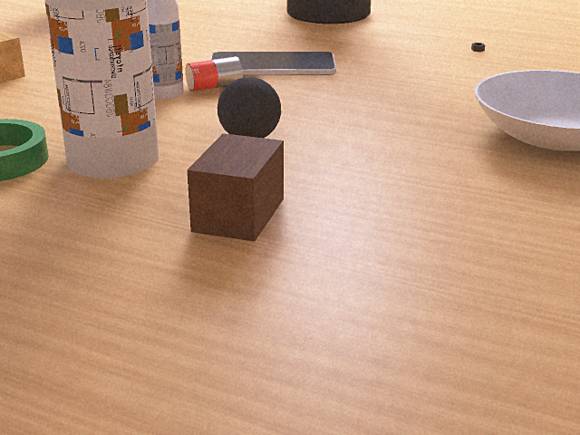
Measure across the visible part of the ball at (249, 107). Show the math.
Real size ≈ 6.2 cm
Endpoints: (217, 107), (280, 107)
Size in pixels = 280 - 217 = 63 px
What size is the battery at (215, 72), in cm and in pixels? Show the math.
Real size ≈ 6.6 cm
Endpoints: (186, 77), (241, 69)
Size in pixels = √((241 - 186)² + (77 - 69)²) = 56 px
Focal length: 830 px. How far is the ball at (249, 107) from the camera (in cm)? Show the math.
Depth = focal length × real size / size in pixels = 830 × 6.2 / 63 = 81.7 cm
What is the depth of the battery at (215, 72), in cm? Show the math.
Depth = focal length × real size / size in pixels = 830 × 6.6 / 56 = 97.8 cm
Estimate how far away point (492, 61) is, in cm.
108.8
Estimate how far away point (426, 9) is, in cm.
133.2
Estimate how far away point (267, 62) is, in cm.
105.5
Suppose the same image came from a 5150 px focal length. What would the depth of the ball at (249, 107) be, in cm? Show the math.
Depth = focal length × real size / size in pixels = 5150 × 6.2 / 63 = 506.8 cm
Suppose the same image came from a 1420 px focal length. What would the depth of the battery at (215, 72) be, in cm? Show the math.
Depth = focal length × real size / size in pixels = 1420 × 6.6 / 56 = 167.4 cm
